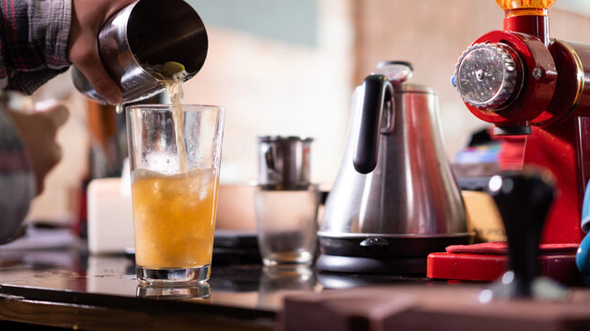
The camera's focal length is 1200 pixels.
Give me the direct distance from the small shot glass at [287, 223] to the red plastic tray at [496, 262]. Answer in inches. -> 13.2 in
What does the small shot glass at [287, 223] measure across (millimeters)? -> 71 mm
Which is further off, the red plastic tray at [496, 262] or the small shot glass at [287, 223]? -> The small shot glass
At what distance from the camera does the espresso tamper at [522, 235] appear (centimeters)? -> 85.5 cm
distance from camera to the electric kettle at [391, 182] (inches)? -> 50.2 in
